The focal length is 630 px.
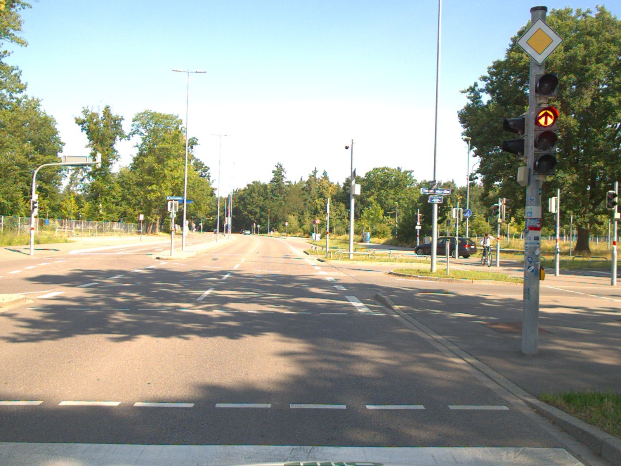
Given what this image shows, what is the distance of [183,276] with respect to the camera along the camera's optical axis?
2070cm

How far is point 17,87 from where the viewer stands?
173 ft

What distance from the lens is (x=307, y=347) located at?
8249 mm

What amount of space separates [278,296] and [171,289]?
9.73 ft

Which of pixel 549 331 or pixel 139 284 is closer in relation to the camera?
pixel 549 331

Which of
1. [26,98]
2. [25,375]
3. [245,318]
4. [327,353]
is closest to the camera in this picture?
[25,375]

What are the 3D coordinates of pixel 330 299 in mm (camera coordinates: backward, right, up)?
(-14299, 447, -1440)

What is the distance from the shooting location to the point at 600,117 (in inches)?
1895

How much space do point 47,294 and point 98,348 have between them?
713cm

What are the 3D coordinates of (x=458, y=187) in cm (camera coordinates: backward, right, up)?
(-2348, 551, 161)

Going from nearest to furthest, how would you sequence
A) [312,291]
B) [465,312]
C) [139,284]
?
[465,312]
[312,291]
[139,284]

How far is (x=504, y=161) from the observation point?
50.5m

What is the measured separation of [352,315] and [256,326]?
2.26 m

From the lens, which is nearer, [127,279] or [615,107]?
[127,279]

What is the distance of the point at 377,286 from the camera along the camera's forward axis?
59.2 ft

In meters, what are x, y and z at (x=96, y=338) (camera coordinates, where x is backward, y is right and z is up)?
(-8.68, -2.98, -1.40)

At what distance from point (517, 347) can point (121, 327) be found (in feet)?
19.0

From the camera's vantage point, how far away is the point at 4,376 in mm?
6520

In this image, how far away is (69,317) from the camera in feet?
35.2

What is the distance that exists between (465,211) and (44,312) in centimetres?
4036

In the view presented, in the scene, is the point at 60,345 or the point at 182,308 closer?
the point at 60,345

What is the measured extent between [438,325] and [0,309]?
8.01 meters

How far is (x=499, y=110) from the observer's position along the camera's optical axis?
5088cm
